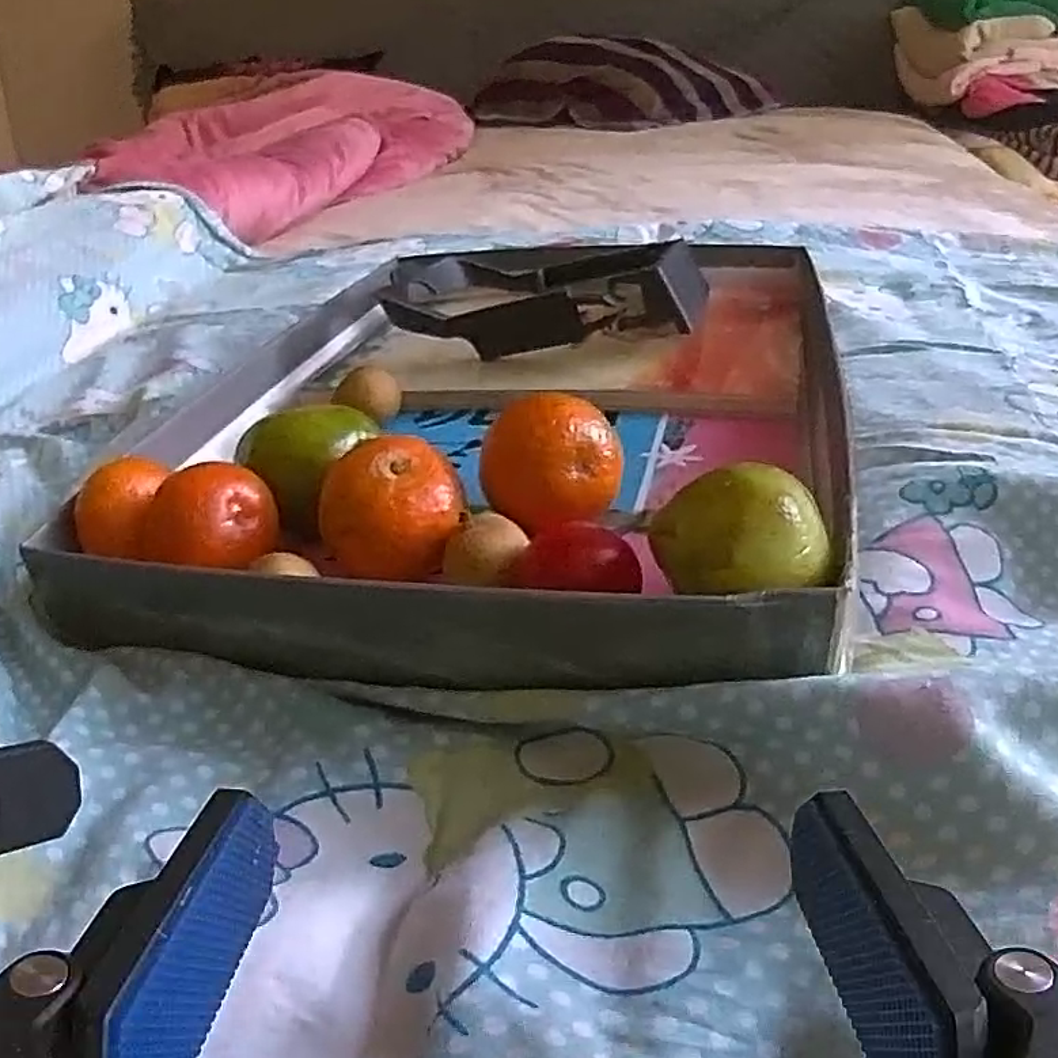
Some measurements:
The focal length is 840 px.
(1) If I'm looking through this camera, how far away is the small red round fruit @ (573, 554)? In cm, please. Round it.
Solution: Maybe 19 cm.
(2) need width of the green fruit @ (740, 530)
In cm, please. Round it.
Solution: About 4 cm, judging by the image.
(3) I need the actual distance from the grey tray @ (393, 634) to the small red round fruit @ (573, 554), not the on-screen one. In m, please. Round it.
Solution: It's about 0.04 m.
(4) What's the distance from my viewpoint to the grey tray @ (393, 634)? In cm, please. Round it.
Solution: The grey tray @ (393, 634) sits about 18 cm away.
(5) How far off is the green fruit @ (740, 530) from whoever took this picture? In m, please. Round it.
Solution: 0.16 m, roughly.
